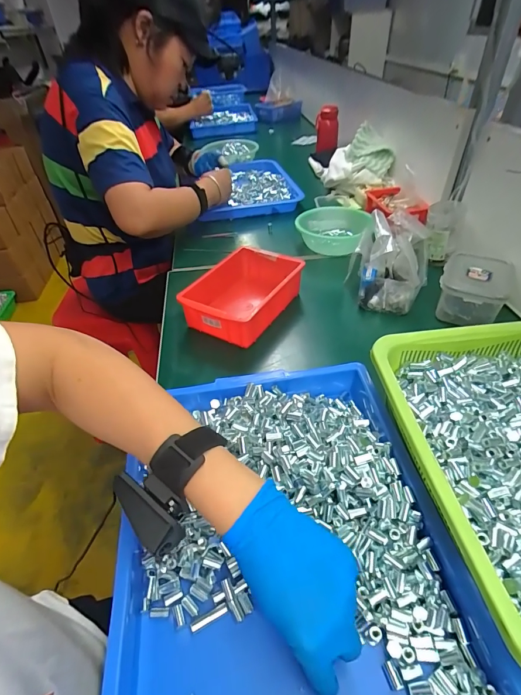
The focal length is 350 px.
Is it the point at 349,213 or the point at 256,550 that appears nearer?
the point at 256,550

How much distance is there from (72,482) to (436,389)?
1328 millimetres

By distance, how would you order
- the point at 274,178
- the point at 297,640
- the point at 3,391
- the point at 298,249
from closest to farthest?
1. the point at 297,640
2. the point at 3,391
3. the point at 298,249
4. the point at 274,178

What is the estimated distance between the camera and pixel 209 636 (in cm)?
27.5

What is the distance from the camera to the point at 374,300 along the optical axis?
1.966ft

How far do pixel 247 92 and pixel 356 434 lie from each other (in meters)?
2.76

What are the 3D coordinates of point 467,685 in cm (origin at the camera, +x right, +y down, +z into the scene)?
(15.1, 24.8, 23.9)

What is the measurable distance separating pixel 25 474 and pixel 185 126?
5.130ft

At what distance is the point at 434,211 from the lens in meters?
0.67

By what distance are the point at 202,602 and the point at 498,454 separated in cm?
29.5

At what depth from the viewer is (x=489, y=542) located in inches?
10.21

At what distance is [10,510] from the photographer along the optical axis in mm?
1143

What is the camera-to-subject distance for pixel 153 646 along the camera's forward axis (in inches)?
10.66

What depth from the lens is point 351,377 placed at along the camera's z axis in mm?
453

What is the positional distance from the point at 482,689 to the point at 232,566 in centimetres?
20.3

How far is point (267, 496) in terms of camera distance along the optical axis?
255 millimetres

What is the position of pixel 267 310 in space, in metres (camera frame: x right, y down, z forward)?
(0.011, -0.055, 0.548)

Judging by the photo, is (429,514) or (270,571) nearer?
(270,571)

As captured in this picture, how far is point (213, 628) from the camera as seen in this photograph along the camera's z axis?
278mm

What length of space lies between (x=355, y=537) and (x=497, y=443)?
0.16 metres

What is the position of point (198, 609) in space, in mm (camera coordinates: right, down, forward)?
(-53, 227, 285)

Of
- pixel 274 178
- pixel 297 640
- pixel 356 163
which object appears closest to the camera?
pixel 297 640
